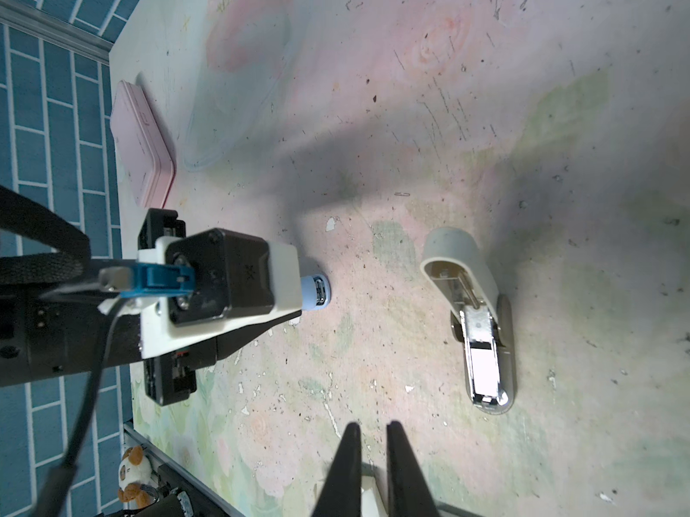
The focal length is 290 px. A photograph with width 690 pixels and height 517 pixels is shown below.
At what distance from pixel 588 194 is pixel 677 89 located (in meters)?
0.050

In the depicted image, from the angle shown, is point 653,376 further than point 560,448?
No

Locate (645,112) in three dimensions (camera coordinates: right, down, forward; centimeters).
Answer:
(13.8, -6.3, 12.5)

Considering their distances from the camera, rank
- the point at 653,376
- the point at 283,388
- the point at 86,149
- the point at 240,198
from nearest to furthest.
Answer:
the point at 653,376
the point at 283,388
the point at 240,198
the point at 86,149

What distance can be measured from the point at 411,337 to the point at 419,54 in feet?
0.597

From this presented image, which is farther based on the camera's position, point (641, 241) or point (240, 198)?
point (240, 198)

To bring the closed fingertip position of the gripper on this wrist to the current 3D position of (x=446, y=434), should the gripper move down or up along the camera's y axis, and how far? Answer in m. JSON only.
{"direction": "down", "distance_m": 0.056}

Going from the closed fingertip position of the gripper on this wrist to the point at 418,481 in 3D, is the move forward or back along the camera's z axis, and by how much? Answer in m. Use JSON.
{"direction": "back", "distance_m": 0.027}

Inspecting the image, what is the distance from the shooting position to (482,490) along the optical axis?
0.562 feet

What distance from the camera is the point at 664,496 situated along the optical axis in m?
0.118

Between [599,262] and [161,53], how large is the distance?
23.45 inches

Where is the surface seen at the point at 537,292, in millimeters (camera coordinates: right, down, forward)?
(107, 18, 153)

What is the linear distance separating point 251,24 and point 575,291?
374mm

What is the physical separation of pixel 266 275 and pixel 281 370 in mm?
198

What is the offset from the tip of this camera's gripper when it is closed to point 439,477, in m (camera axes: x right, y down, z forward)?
(0.058, 0.086, 0.097)

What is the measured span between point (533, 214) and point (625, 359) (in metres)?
0.079

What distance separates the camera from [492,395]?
15.3 cm

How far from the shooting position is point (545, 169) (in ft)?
0.494

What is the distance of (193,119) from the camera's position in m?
0.411

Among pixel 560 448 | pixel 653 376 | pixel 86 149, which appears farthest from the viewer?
pixel 86 149

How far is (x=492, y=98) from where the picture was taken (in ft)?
0.551

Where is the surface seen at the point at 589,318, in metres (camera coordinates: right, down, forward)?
(0.125, 0.029, 0.137)

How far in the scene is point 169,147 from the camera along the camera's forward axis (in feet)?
1.518

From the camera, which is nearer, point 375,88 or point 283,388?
point 375,88

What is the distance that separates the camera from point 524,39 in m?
0.157

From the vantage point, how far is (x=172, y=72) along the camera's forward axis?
449 mm

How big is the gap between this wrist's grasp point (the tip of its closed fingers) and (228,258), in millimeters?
78
